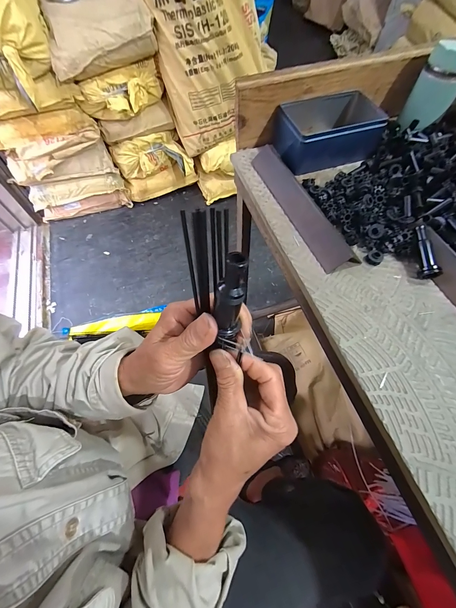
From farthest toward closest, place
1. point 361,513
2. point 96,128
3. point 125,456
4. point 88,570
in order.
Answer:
1. point 96,128
2. point 361,513
3. point 125,456
4. point 88,570

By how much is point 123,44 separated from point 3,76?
18.55 inches

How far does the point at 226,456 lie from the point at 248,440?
1.9 cm

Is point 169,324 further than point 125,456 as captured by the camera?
No

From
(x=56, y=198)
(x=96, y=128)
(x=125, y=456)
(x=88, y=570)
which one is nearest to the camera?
(x=88, y=570)

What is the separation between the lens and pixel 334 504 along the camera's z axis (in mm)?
399

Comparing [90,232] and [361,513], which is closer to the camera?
[361,513]

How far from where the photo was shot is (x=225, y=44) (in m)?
1.051

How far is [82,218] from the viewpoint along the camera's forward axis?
155.4 centimetres

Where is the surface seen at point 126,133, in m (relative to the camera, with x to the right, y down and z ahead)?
(-0.498, -0.838, 1.306)

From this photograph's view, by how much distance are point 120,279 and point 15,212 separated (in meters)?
0.731

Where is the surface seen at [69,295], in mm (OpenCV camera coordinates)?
(-789, -44, 1323)

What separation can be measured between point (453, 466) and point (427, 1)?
2.776m

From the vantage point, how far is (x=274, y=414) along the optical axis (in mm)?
194

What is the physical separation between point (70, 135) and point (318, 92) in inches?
48.94

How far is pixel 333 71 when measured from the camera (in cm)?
40.3

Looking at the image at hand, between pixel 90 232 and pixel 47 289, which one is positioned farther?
pixel 90 232

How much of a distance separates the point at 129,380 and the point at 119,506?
12.8cm

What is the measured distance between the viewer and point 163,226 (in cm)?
150.5

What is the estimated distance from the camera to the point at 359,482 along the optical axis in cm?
75.7

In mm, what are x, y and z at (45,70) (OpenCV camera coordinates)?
(-712, -910, 1034)

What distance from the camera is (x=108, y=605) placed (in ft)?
0.571

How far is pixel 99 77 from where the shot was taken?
110.4 centimetres
